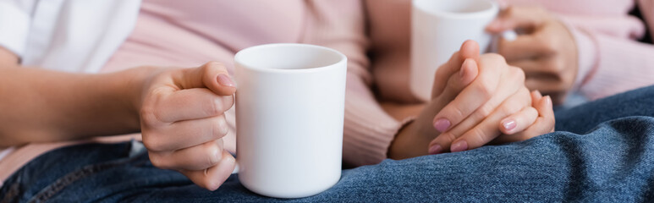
Would a ruler show the white ceramic mug located at (290,118) as wider than 40 millimetres? Write 1 for yes and 0 for no.
=> 1
Quick one: depth of the white ceramic mug located at (290,118) (millimetres)? Roughly is fine. Tell me briefly.
=> 548 millimetres from the camera.
